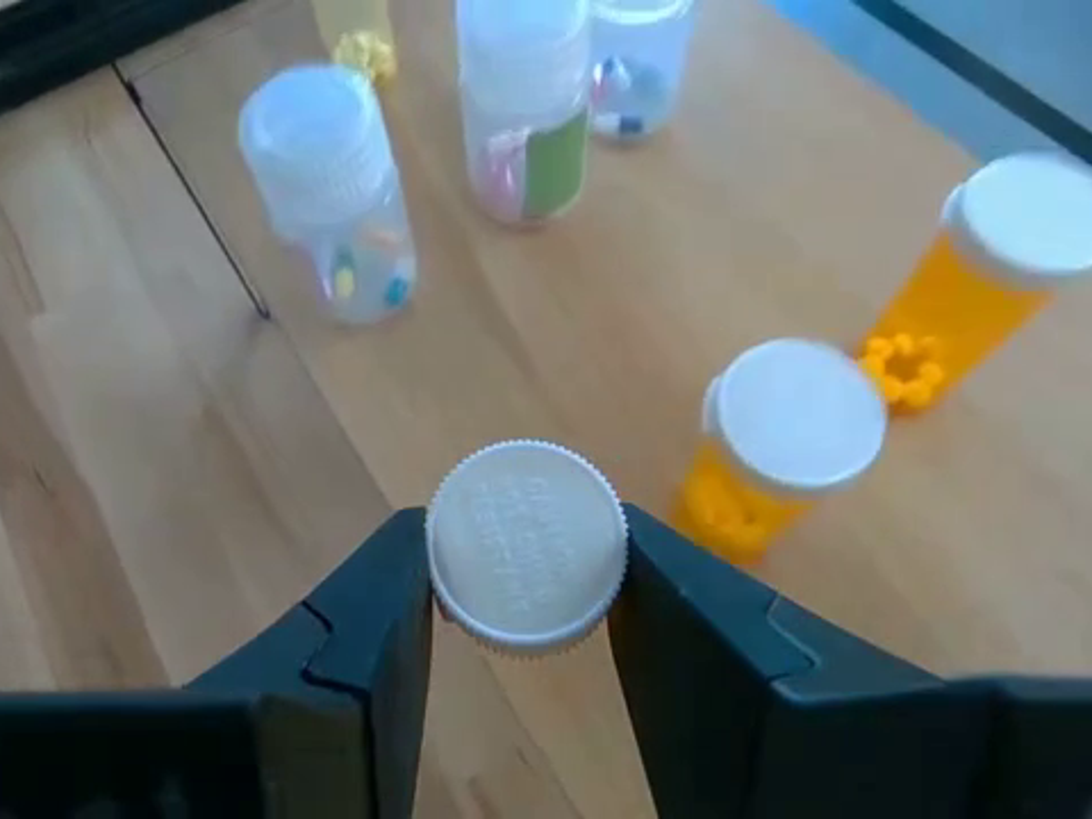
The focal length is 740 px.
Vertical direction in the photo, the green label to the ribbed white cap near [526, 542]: down.
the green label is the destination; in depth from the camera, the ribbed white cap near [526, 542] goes farther
